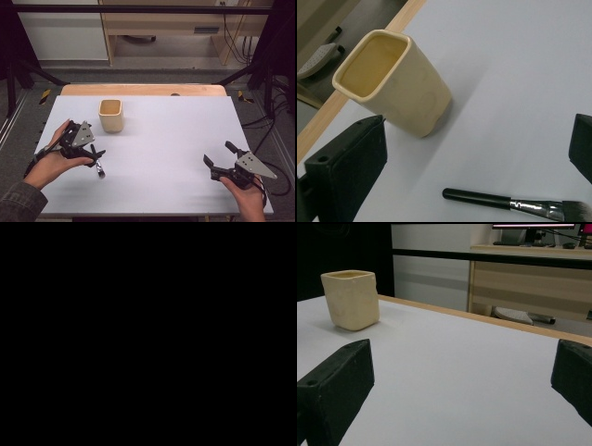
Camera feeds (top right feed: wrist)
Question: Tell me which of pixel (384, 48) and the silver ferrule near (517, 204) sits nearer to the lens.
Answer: silver ferrule near (517, 204)

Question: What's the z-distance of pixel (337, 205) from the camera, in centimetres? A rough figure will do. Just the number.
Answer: 6

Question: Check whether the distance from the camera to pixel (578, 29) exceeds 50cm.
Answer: no

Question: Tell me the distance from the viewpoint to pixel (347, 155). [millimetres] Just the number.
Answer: 66

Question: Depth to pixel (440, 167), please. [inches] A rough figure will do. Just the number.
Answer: 10

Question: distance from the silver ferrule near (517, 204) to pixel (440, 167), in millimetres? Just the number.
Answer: 97

